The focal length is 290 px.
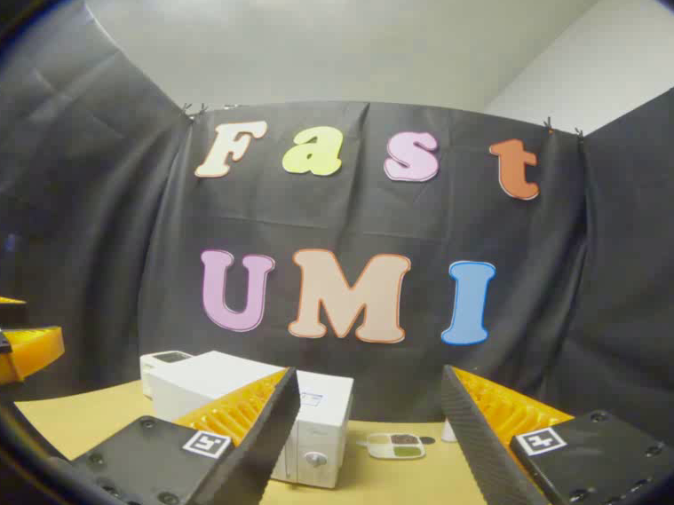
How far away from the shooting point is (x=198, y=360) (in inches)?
23.68

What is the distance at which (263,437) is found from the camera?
0.09 meters

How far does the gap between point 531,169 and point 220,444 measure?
3.787 ft

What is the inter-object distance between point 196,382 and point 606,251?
123.5 cm

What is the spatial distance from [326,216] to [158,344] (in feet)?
2.80

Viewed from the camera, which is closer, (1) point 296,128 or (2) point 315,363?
(2) point 315,363

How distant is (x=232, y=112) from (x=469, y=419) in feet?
4.54

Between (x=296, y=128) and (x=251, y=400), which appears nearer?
(x=251, y=400)

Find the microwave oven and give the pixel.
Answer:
(299, 422)

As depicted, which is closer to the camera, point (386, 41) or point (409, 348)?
point (409, 348)

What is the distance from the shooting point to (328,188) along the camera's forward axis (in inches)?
36.47

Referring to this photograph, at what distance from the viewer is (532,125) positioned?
872 millimetres

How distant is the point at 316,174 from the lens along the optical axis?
0.94 meters

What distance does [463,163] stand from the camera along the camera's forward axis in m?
0.87

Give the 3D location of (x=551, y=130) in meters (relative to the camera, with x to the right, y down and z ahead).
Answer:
(0.899, -0.603, 0.852)

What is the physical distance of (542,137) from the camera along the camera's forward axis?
855 mm

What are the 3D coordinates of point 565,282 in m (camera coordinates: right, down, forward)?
(0.779, 0.122, 0.745)

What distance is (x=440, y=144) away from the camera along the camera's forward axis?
35.62 inches
